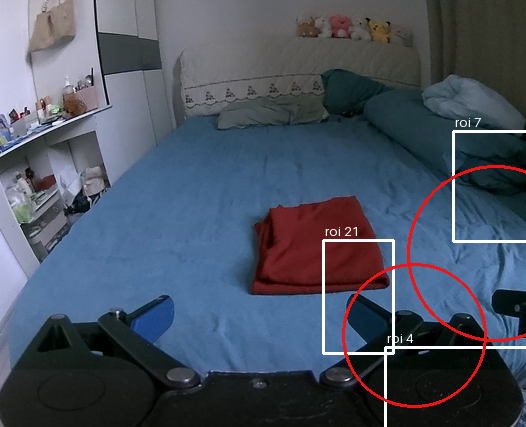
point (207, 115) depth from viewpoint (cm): 179.4
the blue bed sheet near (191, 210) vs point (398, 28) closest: blue bed sheet near (191, 210)
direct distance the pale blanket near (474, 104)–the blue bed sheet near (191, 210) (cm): 97.5
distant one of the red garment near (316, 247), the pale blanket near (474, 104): pale blanket
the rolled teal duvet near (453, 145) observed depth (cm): 69.9
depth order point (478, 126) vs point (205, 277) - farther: point (478, 126)
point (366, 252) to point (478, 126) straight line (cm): 70.6
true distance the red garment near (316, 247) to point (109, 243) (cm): 45.2
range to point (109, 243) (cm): 54.1
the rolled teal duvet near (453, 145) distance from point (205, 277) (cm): 83.8
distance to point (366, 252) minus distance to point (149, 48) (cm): -104.1
